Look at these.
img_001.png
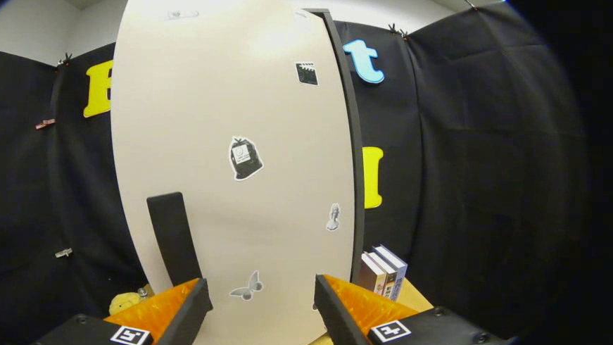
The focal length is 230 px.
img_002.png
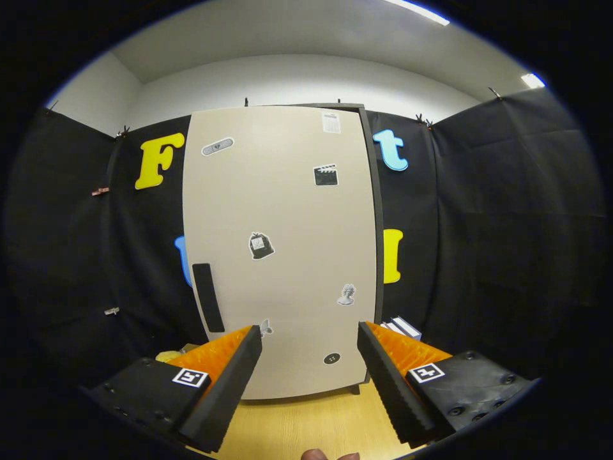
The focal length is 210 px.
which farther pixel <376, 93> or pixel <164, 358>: Pixel <376, 93>.
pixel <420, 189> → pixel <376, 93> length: 710 mm.
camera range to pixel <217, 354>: 94 mm.
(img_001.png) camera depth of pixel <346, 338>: 79 mm.
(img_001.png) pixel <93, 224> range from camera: 615 mm.
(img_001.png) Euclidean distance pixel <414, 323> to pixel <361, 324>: 26 mm.
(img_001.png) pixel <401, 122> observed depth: 936 mm.
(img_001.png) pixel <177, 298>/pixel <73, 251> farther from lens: Pixel <73, 251>.
